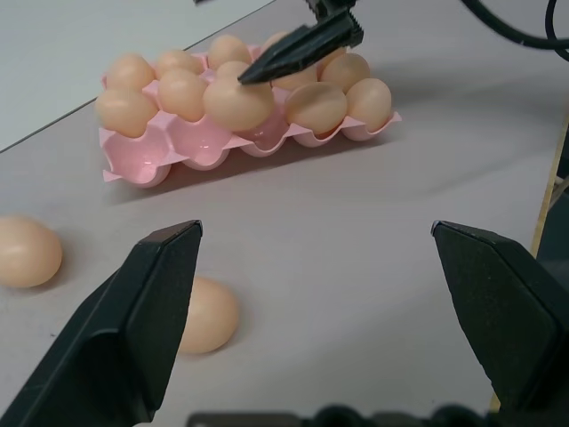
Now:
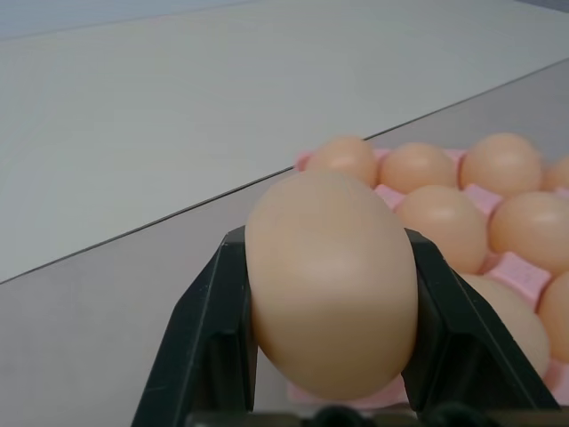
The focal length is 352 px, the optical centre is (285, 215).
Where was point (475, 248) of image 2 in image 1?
[194, 95]
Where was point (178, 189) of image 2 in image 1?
[16, 119]
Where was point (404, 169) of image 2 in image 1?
[158, 64]
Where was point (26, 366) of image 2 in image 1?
out of view
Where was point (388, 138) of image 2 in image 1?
hidden
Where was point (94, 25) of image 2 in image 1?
out of view
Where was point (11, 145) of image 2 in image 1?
out of view
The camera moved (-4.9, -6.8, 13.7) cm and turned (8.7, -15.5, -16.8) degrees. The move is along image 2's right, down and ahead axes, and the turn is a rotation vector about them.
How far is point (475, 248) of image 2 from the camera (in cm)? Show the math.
In image 1: (194, 95)
Lens distortion: small
With the camera's turn undone = (194, 95) rotated by (-8.7, 15.5, 16.8) degrees = (320, 147)
Disparity in x = 320 − 475 = -155 px
Pixels from centre = 320 − 285 = 35 px
Depth = (focal length × move right − pixels from centre × move ahead) / disparity = (352 × (-4.9) − 35 × 13.7) / (-155) = (-1724.8 − 479.5) / (-155) = -2204.3 / (-155) = 14.2 cm
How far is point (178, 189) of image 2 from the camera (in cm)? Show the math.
In image 1: (16, 119)
Lens distortion: too large to triangulate
Depth ≈ 22.1 cm
